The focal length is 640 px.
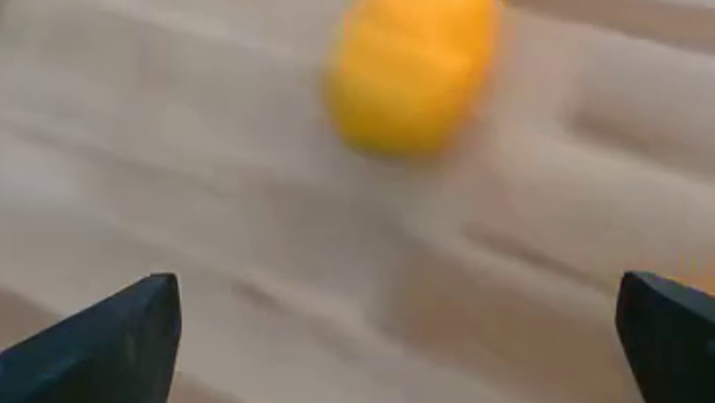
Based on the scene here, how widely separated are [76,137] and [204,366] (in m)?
0.118

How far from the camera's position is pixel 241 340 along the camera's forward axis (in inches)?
10.08

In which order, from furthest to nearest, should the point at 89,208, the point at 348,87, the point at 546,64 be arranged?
the point at 89,208, the point at 546,64, the point at 348,87

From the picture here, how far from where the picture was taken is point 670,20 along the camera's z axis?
233mm

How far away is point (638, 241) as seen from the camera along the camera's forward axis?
22.7 cm

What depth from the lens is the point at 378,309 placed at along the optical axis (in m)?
0.245

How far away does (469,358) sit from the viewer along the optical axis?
0.773 ft

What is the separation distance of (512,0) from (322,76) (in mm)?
80

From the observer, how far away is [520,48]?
0.245 m

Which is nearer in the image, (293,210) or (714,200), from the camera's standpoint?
(714,200)

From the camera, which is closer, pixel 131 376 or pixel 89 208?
pixel 131 376

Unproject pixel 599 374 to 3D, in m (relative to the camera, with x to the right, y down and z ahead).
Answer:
(0.084, 0.060, 0.225)

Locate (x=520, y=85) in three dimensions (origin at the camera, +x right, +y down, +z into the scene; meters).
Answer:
(0.062, -0.044, 0.243)

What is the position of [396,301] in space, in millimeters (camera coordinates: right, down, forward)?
(15, 38, 244)

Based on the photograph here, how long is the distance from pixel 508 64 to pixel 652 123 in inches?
2.20

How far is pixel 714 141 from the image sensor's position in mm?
225

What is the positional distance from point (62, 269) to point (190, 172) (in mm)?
73

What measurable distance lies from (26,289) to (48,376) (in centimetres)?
24.1

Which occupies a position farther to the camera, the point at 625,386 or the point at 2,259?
the point at 2,259

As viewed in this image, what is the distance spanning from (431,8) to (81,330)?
169mm

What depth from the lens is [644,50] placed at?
0.769 feet

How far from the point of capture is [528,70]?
24.3cm

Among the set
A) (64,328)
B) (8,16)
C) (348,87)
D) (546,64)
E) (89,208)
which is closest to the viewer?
(64,328)
